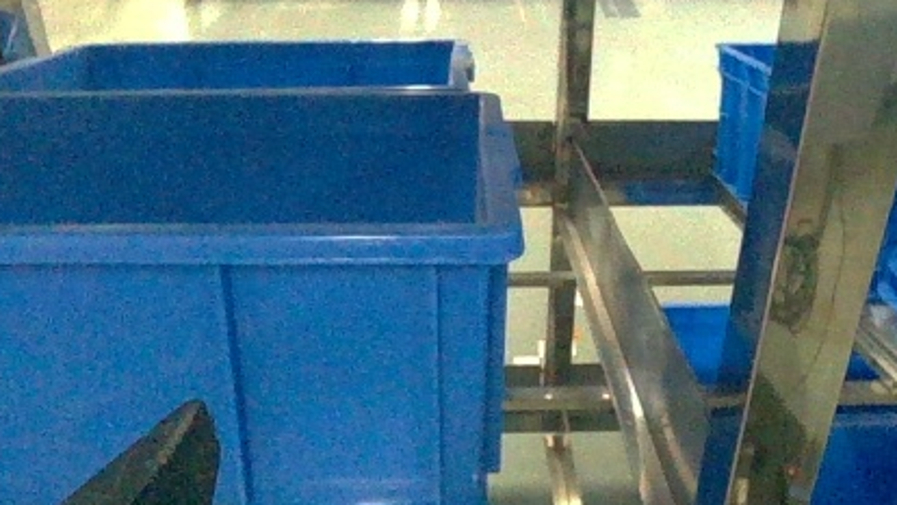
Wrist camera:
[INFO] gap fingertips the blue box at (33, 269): 36.4 cm.
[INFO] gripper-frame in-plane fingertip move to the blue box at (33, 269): 21.9 cm to the left, 15.0 cm down.
